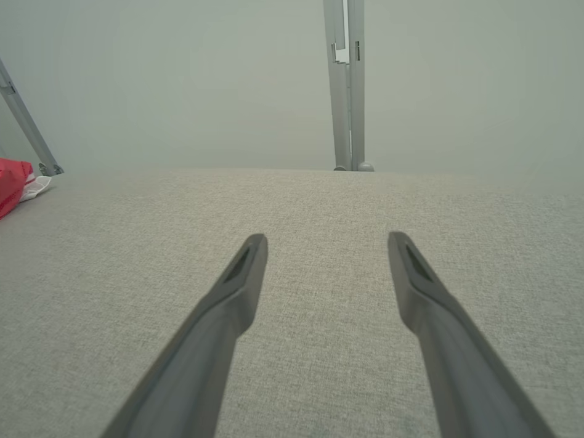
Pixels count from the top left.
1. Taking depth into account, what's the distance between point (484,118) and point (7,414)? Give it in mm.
My estimate is 740 mm.
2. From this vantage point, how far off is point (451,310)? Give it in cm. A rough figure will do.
It's about 7 cm away.
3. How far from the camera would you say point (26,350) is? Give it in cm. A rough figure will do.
23 cm from the camera.
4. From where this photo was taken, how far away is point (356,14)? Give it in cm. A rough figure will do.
I'd estimate 54 cm.
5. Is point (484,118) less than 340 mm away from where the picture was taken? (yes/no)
No
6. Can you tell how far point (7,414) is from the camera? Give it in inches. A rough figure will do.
Its depth is about 8 in.
